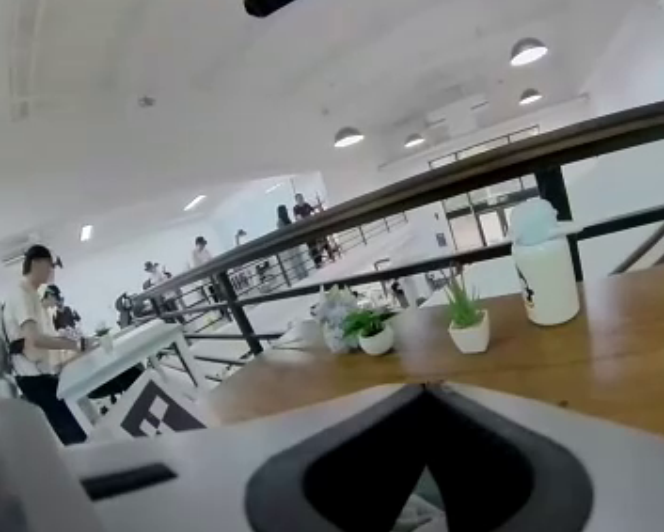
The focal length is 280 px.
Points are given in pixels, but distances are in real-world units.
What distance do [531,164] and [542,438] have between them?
59.2 centimetres

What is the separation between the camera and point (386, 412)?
0.282 ft

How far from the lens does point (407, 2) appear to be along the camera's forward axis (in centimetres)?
268.6

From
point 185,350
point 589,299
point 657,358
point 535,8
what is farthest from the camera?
point 535,8

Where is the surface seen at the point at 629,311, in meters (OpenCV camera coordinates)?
(0.390, 0.073, 0.246)

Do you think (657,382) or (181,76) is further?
(181,76)

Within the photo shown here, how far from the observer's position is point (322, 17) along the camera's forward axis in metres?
2.886

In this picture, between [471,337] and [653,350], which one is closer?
[653,350]

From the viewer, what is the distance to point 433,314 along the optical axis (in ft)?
1.764

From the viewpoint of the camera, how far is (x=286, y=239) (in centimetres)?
98.6

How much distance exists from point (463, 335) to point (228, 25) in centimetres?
393.1

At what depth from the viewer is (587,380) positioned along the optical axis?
211 mm

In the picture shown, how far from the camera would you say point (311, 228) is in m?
0.896

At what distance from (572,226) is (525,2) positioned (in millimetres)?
4571

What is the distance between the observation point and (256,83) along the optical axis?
395.5 cm

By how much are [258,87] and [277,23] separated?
49.47 inches

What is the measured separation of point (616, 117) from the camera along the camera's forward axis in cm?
31.8

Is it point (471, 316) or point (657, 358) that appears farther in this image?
point (471, 316)

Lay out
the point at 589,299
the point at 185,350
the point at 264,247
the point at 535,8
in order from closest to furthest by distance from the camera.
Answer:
the point at 589,299, the point at 264,247, the point at 185,350, the point at 535,8

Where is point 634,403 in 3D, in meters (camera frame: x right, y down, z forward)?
(0.263, 0.140, 0.152)

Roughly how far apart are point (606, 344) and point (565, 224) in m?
0.169

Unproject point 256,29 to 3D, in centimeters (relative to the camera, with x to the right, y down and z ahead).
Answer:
(-109.4, -276.0, 289.3)

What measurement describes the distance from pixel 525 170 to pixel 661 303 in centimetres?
37.3
